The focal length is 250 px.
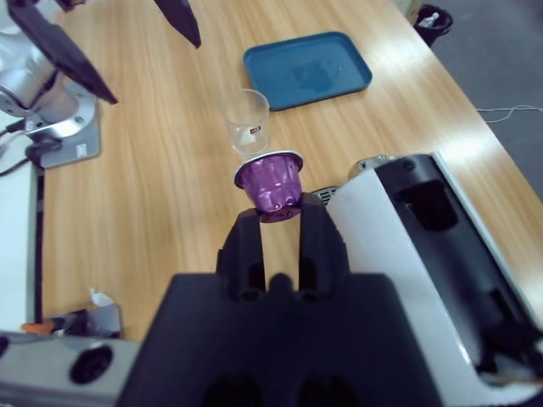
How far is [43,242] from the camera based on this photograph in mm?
383

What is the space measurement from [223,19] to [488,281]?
686mm

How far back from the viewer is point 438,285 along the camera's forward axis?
15.7 cm

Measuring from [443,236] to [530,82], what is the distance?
2.233 metres

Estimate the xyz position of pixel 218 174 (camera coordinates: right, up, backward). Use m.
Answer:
(-0.103, 0.070, -0.429)

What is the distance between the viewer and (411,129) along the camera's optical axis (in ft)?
1.534

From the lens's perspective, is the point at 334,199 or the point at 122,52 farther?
the point at 122,52

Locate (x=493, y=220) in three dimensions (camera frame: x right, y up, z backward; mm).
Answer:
(349, -8, -407)

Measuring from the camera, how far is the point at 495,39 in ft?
5.564

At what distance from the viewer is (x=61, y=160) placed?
1.399 ft

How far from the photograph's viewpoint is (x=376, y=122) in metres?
0.472

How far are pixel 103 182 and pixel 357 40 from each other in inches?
23.02

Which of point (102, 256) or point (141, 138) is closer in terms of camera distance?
point (102, 256)

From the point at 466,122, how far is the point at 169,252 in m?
0.578

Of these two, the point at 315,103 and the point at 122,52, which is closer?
the point at 315,103

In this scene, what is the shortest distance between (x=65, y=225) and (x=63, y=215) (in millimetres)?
18

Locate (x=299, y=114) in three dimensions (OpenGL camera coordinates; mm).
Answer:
(38, 190, -477)

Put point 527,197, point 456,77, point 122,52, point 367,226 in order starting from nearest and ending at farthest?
point 367,226, point 527,197, point 122,52, point 456,77

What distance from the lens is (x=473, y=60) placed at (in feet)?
5.275

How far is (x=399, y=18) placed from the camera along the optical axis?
580mm

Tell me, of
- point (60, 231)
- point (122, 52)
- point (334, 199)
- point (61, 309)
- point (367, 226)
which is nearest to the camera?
point (367, 226)

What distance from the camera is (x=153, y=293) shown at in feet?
1.178

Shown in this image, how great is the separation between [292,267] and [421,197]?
228 millimetres
